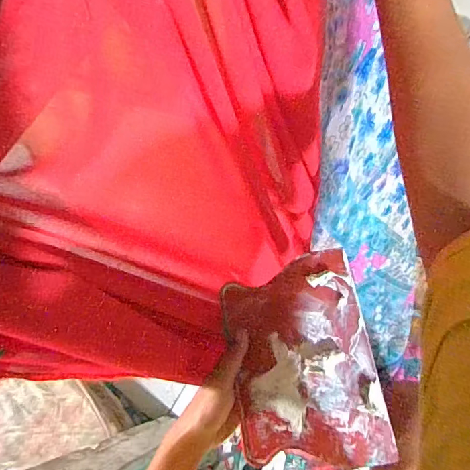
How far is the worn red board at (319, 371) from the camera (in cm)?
44.1
